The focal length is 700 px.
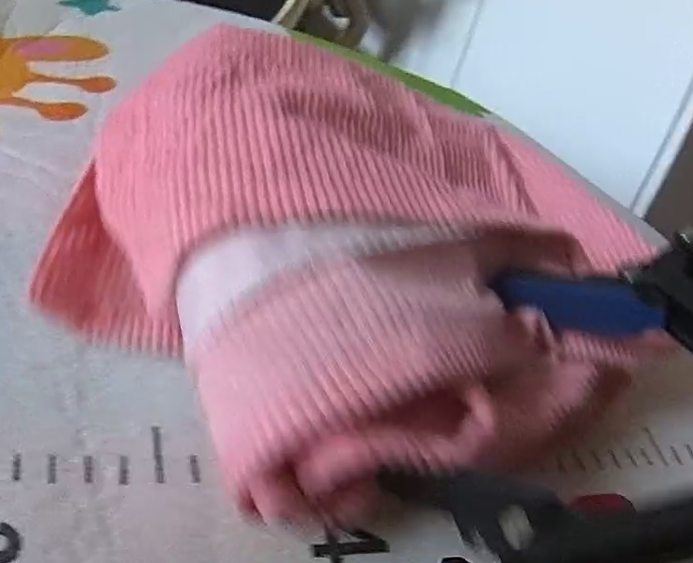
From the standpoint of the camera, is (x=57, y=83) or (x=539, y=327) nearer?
(x=539, y=327)

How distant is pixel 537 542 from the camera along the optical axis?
5.54 inches

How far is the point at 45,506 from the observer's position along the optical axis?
0.16 meters

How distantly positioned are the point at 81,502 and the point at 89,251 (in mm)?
91

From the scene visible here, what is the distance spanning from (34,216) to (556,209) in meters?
0.21

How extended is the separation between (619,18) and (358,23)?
0.41 meters

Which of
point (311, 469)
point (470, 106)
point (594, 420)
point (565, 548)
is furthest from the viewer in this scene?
point (470, 106)

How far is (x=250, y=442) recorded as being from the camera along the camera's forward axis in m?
0.16

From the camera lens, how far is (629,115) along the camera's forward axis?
2.642 feet

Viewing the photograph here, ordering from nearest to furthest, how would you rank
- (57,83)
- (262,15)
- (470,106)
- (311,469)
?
1. (311,469)
2. (57,83)
3. (470,106)
4. (262,15)

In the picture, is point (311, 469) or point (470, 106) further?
point (470, 106)

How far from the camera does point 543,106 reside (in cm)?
91.8

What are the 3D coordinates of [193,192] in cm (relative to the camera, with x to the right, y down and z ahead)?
(-4.3, -2.6, 19.6)

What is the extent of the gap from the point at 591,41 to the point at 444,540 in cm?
80.5

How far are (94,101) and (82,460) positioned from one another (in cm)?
22.9

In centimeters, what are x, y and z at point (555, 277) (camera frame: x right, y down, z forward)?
(6.5, -0.3, 21.3)

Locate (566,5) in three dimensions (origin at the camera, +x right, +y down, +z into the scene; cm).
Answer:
(29.9, -37.1, 85.5)

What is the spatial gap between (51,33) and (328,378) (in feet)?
1.15

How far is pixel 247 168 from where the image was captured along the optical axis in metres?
0.20

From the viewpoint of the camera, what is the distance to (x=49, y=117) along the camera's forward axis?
31.3 centimetres

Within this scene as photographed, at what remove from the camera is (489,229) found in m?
0.21

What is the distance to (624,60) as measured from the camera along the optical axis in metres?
0.80

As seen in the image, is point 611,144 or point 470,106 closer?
point 470,106
